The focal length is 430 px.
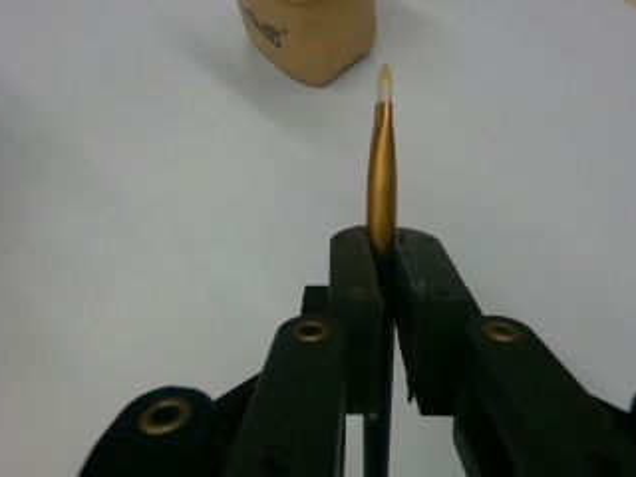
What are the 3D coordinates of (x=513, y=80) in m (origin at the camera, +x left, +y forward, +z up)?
(-0.117, 0.249, 0.094)

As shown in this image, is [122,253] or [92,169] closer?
[122,253]

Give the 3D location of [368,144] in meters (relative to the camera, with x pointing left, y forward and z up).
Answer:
(-0.029, 0.242, 0.053)

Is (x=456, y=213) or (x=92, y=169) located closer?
(x=456, y=213)

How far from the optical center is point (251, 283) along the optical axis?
0.705 feet

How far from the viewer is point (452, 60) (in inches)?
10.29

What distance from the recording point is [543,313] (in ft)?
0.627

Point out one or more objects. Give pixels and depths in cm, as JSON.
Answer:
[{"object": "brush", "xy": [382, 165], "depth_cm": 8.3}]

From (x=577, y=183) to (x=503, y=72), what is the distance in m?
0.084

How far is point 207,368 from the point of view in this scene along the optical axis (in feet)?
0.656

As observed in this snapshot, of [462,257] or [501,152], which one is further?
[501,152]

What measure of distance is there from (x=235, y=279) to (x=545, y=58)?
0.737ft

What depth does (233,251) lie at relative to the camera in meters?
0.223

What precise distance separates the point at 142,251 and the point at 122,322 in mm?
38

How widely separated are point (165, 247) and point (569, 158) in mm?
219

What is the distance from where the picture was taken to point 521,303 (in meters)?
0.194

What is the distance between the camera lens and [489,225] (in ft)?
0.697

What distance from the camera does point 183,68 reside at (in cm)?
28.3
